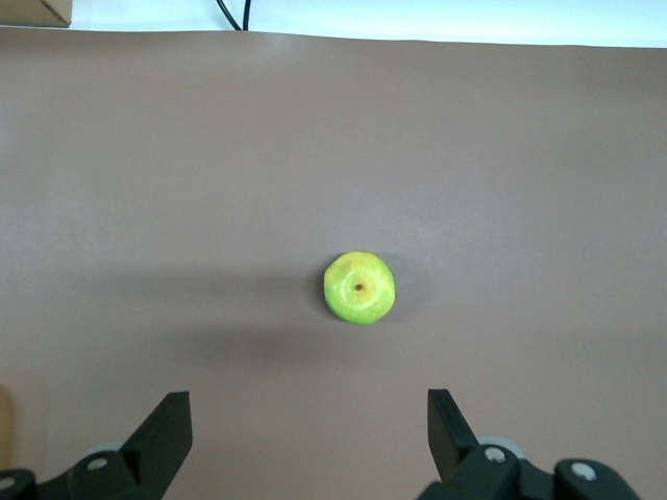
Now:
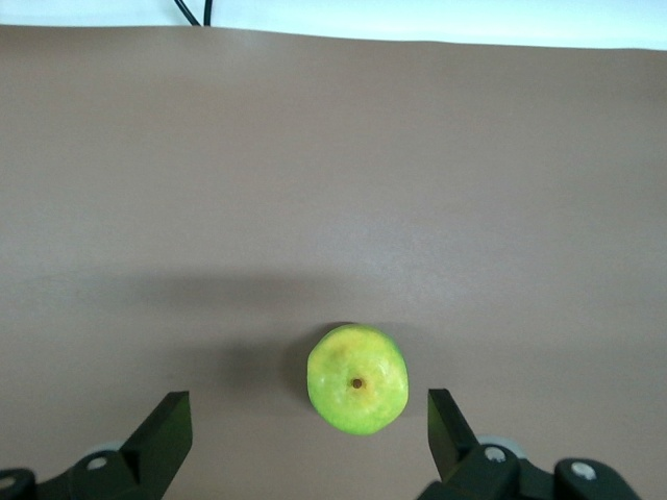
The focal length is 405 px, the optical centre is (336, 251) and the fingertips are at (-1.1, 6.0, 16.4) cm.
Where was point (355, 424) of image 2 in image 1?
[358, 314]
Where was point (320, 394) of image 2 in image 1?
[332, 293]
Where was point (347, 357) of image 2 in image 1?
[352, 269]
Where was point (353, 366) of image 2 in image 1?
[356, 275]
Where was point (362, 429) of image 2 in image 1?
[362, 318]
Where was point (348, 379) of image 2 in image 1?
[353, 284]
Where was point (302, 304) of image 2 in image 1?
[319, 239]
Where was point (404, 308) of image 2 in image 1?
[394, 243]
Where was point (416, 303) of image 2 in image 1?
[403, 239]
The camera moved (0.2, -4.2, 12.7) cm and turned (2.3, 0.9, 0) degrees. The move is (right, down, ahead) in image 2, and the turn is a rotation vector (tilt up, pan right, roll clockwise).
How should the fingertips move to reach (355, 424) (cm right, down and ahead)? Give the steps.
Match in image 1: (358, 314)
Lens distortion: small
With the camera's turn undone = (358, 314) rotated by (-2.3, -0.9, 0) degrees = (352, 331)
Disparity in y = 331 - 424 = -93 px
Pixels from centre = 331 - 251 = 80 px
Depth = (focal length * move down - pixels from centre * move ahead) / disparity = (405 * (-4.2) - 80 * 12.7) / (-93) = (-1701 - 1016) / (-93) = -2717 / (-93) = 29.2 cm
Right of the camera = (x - centre x) * depth / focal length = (355 - 336) * 29.2 / 405 = 1.4 cm
Down from the camera = (y - centre y) * depth / focal length = (424 - 251) * 29.2 / 405 = 12.5 cm
Offset = (right, down, depth) - fingertips = (1.4, 12.5, 29.2) - (-1.1, 6.0, 16.4) = (2.5, 6.5, 12.8) cm
Would closing now pinch that exact spot? no
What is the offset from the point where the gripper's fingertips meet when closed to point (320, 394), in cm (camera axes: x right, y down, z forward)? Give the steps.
Match in image 1: (332, 293)
Lens distortion: small
With the camera's turn undone = (332, 293) rotated by (-2.3, -0.9, 0) degrees = (326, 310)
Disparity in y = 310 - 394 = -84 px
Pixels from centre = 310 - 251 = 59 px
Depth = (focal length * move down - pixels from centre * move ahead) / disparity = (405 * (-4.2) - 59 * 12.7) / (-84) = (-1701 - 749.3) / (-84) = -2450.3 / (-84) = 29.2 cm
Right of the camera = (x - centre x) * depth / focal length = (320 - 336) * 29.2 / 405 = -1.2 cm
Down from the camera = (y - centre y) * depth / focal length = (394 - 251) * 29.2 / 405 = 10.3 cm
Offset = (right, down, depth) - fingertips = (-1.2, 10.3, 29.2) - (-1.1, 6.0, 16.4) = (-0.1, 4.3, 12.8) cm
Would closing now pinch that exact spot? no
